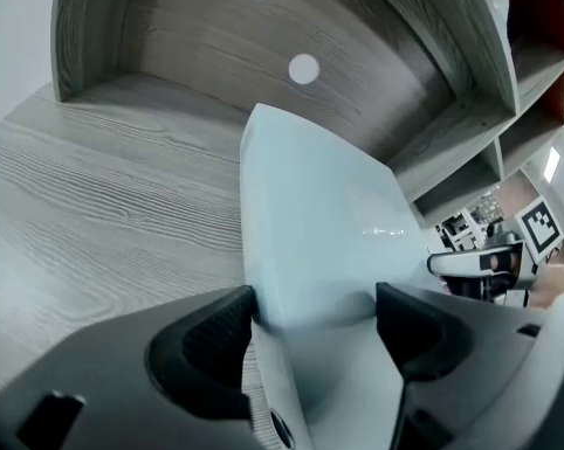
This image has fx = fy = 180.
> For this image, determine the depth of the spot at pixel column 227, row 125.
9.6 in
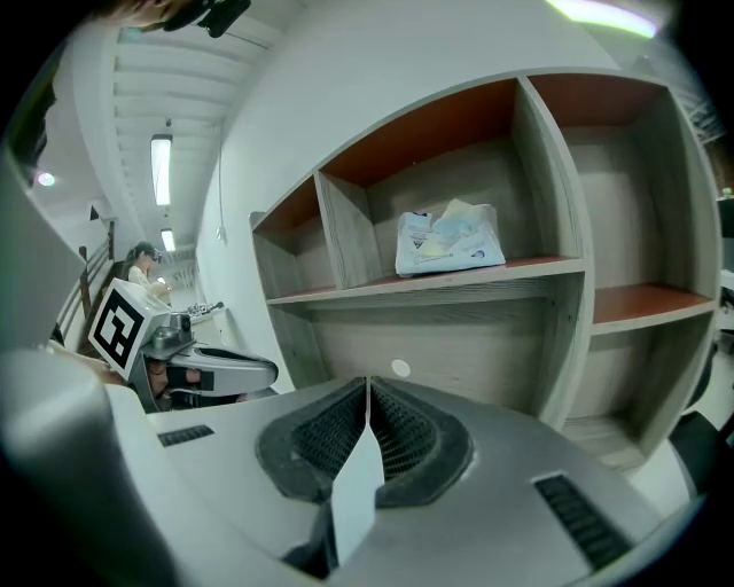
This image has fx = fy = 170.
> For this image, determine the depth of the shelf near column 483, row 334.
11.1 in
